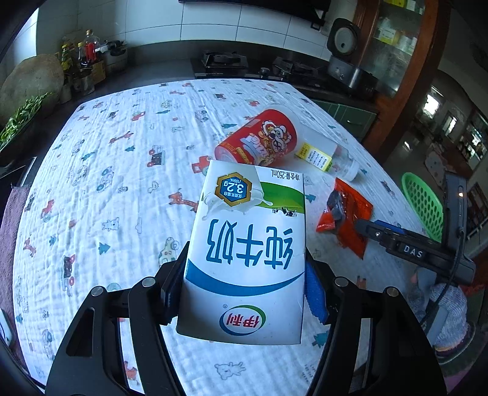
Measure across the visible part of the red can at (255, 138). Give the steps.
Physical size: about 6.3 cm
Edges: (246, 124), (272, 162)
Apparent size = sqrt((272 - 246)^2 + (162 - 124)^2) = 46 px
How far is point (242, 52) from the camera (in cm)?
89.5
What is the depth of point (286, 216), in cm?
10.3
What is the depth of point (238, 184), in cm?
11.0
